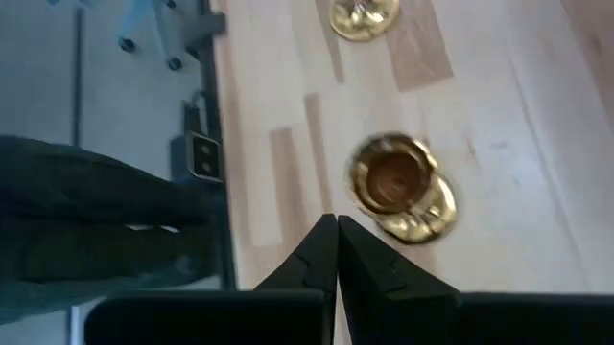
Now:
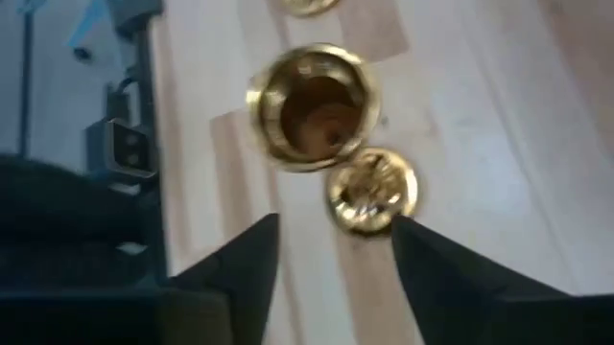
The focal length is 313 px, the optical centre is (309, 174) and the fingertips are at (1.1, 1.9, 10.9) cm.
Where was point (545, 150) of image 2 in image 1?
[572, 171]
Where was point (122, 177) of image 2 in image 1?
[198, 182]
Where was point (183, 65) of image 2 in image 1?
[245, 82]
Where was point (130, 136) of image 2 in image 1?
[205, 147]
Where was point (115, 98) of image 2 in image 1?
[190, 112]
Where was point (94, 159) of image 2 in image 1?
[177, 169]
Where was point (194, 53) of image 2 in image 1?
[254, 71]
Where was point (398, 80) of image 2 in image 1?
[441, 103]
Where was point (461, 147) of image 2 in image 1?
[496, 166]
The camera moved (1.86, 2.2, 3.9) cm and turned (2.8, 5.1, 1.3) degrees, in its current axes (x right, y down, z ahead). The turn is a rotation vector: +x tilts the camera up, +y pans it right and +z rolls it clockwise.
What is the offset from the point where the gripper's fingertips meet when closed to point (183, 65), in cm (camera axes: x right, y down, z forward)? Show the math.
In image 1: (245, 82)
Lens distortion: small
Without the rotation = (245, 82) rotated by (-2.8, -5.1, -1.3) degrees = (214, 98)
Shift in y = 98 - 65 = 33 px
Pixels from centre = 98 - 174 = -76 px
Depth = (focal length * move down - pixels from centre * move ahead) / shift = (313 * 2.2 - (-76) * 3.9) / 33 = (688.6 - (-296.4)) / 33 = 985 / 33 = 29.8 cm
Right of the camera = (x - centre x) * depth / focal length = (183 - 309) * 29.8 / 313 = -12.0 cm
Down from the camera = (y - centre y) * depth / focal length = (65 - 174) * 29.8 / 313 = -10.4 cm
Offset = (right, down, depth) - fingertips = (-12.0, -10.4, 29.8) - (1.1, 1.9, 10.9) = (-13.1, -12.3, 18.9) cm
Is that point where the fingertips would close? no
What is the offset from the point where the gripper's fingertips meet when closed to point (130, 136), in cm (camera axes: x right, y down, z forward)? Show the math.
In image 1: (205, 147)
Lens distortion: small
Without the rotation = (205, 147) rotated by (-2.8, -5.1, -1.3) degrees = (173, 164)
Shift in x = 173 - 130 = 43 px
Pixels from centre = 173 - 309 = -136 px
Depth = (focal length * move right - pixels from centre * move ahead) / shift = (313 * 1.86 - (-136) * 3.9) / 43 = (582.18 - (-530.4)) / 43 = 1112.58 / 43 = 25.9 cm
Right of the camera = (x - centre x) * depth / focal length = (130 - 309) * 25.9 / 313 = -14.8 cm
Down from the camera = (y - centre y) * depth / focal length = (136 - 174) * 25.9 / 313 = -3.1 cm
Offset = (right, down, depth) - fingertips = (-14.8, -3.1, 25.9) - (1.1, 1.9, 10.9) = (-15.9, -5.0, 15.0) cm
Is that point where the fingertips would close? no
